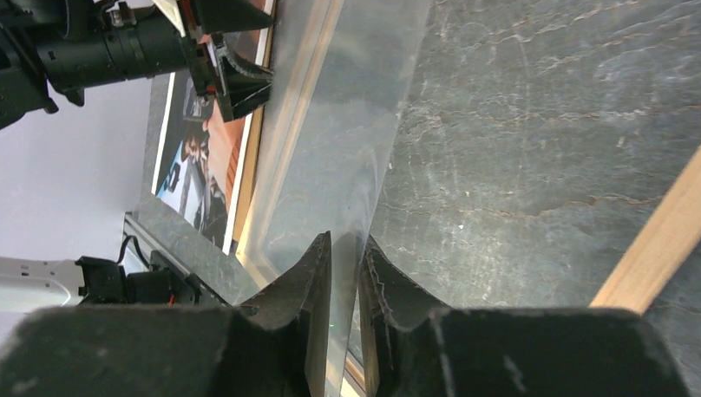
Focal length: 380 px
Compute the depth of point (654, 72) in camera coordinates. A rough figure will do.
That's 19 centimeters.
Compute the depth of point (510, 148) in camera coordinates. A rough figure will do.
That's 24 centimeters.
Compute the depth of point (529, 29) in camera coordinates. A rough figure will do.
That's 24 centimeters.
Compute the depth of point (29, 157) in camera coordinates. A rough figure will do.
That's 69 centimeters.
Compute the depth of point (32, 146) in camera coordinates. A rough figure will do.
That's 69 centimeters.
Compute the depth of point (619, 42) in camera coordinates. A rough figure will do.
That's 20 centimeters.
